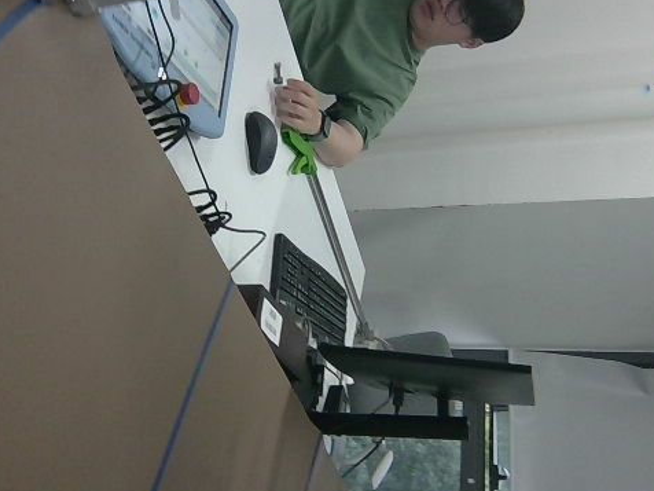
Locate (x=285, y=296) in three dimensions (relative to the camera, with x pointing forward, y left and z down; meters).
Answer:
(1.190, 0.078, 0.095)

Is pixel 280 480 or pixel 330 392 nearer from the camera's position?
pixel 280 480

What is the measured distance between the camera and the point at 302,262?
4.232 feet

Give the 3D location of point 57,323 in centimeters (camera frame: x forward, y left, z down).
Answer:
(50.0, 21.4, 6.2)

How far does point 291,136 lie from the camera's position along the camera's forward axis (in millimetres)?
1261

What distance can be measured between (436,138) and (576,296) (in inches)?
33.09

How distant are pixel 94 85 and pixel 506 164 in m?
2.062

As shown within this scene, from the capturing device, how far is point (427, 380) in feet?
3.472

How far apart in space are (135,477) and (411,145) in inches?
84.80

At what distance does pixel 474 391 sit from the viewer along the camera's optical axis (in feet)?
3.611

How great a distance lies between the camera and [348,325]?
5.325ft

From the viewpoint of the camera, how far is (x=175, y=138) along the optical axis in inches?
27.70

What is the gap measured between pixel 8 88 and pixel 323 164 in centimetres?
106.2

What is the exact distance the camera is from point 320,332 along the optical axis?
138.4 centimetres

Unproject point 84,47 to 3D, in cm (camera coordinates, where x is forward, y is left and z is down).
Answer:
(53.7, 20.8, -17.0)

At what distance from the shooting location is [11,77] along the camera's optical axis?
1.505 feet

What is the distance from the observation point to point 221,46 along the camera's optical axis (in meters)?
0.948

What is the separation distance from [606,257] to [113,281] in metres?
2.200

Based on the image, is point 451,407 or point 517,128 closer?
point 451,407

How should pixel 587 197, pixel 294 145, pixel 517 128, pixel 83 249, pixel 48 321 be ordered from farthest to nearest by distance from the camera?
pixel 517 128 → pixel 587 197 → pixel 294 145 → pixel 83 249 → pixel 48 321

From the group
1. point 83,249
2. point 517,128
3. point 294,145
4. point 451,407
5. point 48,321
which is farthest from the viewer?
point 517,128

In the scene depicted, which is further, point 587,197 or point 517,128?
point 517,128

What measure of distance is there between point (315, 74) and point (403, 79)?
0.743ft
